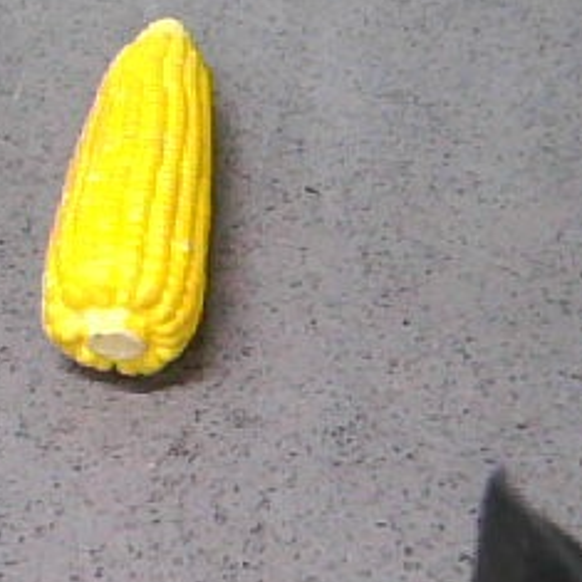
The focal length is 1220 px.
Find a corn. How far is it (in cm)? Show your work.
Position in the image: (130, 236)
Opposite edges: (64, 185), (209, 206)
Apparent size = sqrt((209 - 64)^2 + (206 - 185)^2) = 147 px
Physical size ≈ 4.8 cm
Depth = focal length * physical size / apparent size = 1220 * 4.8 / 147 = 39.8 cm
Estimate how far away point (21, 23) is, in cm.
55.0
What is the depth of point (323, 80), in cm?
51.3
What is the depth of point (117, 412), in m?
0.380
